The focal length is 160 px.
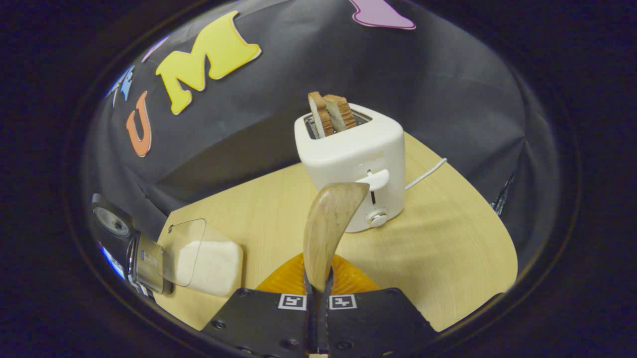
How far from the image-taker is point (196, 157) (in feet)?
1.43

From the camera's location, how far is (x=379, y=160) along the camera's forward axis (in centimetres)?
15.9

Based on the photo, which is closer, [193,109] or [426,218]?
[426,218]

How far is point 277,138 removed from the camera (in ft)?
1.36

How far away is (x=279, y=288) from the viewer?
82 mm

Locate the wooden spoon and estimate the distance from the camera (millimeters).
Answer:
(329, 223), 85 millimeters

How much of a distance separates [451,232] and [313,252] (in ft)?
0.76

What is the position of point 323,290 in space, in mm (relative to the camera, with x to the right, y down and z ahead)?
(5, 67, 84)

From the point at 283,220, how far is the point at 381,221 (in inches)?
7.95

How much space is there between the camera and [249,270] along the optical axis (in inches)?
10.35

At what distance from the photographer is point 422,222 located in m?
0.22

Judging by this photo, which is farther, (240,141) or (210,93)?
(240,141)

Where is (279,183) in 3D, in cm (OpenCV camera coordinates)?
(-9.9, -3.6, 44.7)

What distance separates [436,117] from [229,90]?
1.831 feet

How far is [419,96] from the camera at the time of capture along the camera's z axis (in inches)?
11.43

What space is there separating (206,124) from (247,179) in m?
0.26

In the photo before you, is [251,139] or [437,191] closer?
[437,191]

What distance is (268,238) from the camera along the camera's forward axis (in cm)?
30.9
